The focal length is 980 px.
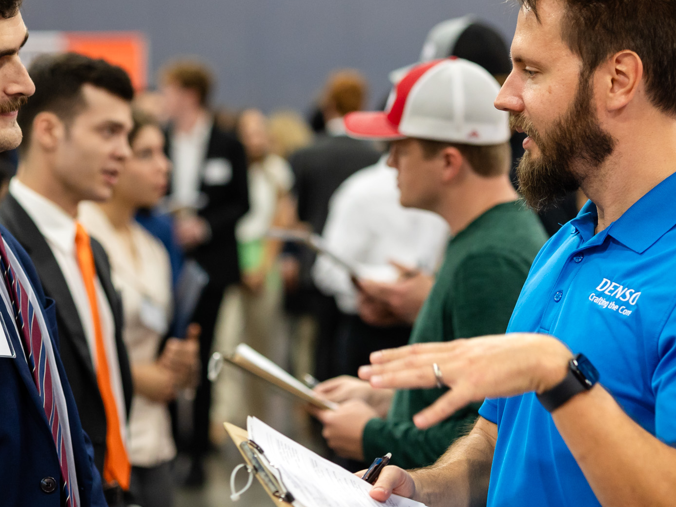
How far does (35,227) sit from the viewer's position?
227 centimetres

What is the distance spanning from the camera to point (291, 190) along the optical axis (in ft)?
22.6

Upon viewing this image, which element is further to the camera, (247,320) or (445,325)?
(247,320)

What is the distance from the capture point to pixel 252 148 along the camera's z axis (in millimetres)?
8307

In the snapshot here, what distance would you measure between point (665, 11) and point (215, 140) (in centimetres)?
516

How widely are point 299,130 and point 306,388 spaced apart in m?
7.06

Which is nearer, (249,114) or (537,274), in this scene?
(537,274)

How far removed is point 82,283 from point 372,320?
0.85 meters

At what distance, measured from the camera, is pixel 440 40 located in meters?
3.13

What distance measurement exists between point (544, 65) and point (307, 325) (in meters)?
6.65

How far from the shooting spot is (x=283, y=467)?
117 cm

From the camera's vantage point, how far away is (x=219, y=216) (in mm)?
6308

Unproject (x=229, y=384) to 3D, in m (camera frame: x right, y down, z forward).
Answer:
(-0.81, 0.98, 7.29)

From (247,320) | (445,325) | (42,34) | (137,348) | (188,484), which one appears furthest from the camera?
(42,34)

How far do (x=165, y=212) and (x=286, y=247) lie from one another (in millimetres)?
1133

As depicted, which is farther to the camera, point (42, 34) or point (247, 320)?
point (42, 34)

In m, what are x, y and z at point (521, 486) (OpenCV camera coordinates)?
(0.25, 0.31, 1.33)

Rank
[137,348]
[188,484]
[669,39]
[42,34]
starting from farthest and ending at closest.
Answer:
[42,34]
[188,484]
[137,348]
[669,39]

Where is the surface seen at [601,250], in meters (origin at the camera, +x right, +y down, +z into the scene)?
(0.36, 0.00, 1.34)

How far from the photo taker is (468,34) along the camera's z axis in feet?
10.1

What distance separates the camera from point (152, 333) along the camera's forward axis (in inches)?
120

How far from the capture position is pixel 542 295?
1.42 meters

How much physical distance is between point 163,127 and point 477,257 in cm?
584
